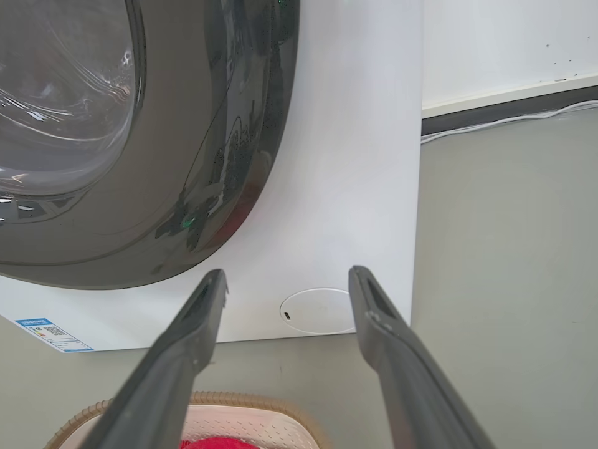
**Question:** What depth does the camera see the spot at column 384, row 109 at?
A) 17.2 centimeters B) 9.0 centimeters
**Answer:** A

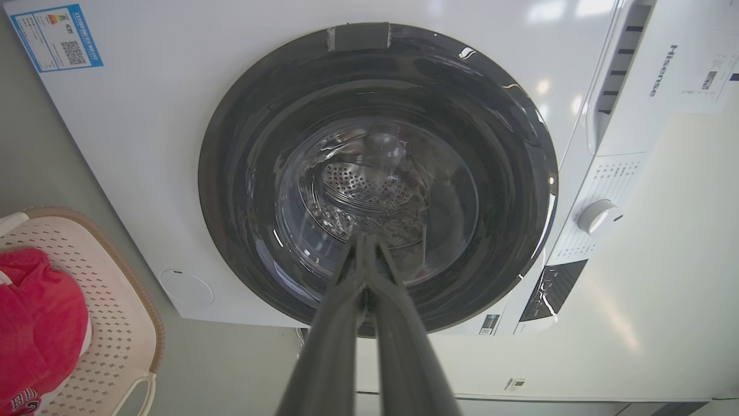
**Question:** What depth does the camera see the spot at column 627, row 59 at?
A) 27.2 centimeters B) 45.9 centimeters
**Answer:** A

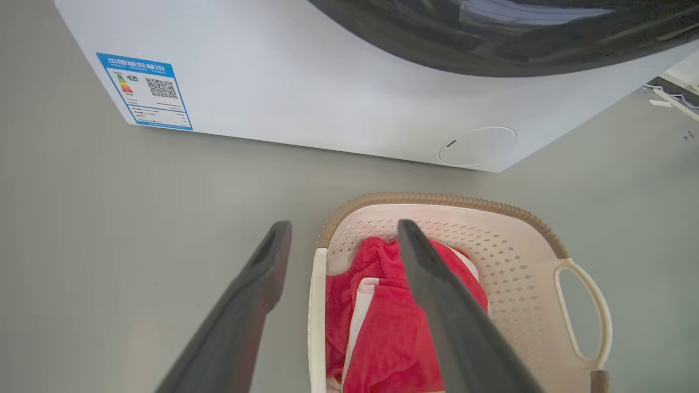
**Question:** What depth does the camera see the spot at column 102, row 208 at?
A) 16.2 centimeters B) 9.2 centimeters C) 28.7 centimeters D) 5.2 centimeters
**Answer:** C

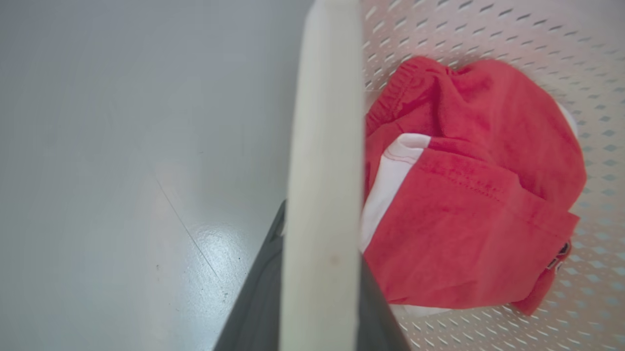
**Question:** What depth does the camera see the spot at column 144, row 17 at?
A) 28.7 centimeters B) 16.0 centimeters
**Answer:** B

